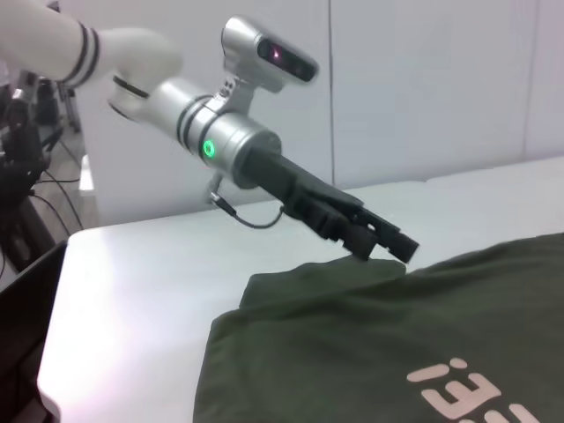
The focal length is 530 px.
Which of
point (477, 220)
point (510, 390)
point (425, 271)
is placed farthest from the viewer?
point (477, 220)

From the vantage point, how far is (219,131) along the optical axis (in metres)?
0.48

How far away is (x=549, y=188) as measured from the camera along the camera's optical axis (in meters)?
0.88

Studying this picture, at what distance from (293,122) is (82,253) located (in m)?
0.39

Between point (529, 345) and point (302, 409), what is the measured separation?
0.702ft

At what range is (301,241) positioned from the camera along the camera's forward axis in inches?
28.92

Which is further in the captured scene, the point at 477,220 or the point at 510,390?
the point at 477,220

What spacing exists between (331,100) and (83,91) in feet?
1.29

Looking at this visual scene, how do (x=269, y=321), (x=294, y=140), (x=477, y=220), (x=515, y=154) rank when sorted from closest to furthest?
1. (x=269, y=321)
2. (x=477, y=220)
3. (x=294, y=140)
4. (x=515, y=154)

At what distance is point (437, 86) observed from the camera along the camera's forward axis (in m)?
0.95

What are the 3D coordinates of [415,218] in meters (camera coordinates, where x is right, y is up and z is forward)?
(0.190, -0.008, 0.790)

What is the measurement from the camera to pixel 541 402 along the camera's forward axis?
40.5 centimetres

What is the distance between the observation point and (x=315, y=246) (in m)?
0.72

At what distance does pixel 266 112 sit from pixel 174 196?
0.21 m

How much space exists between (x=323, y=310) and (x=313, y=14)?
50.8 cm

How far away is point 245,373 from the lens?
46.1 centimetres

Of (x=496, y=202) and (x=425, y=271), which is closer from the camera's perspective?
(x=425, y=271)

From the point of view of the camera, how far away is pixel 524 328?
0.50 meters

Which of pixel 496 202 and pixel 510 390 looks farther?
pixel 496 202

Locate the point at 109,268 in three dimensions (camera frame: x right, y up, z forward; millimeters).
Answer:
(-230, -71, 697)

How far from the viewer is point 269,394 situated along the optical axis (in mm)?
433

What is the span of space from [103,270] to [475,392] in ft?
1.55

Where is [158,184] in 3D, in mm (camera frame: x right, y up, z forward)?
(-213, 48, 884)
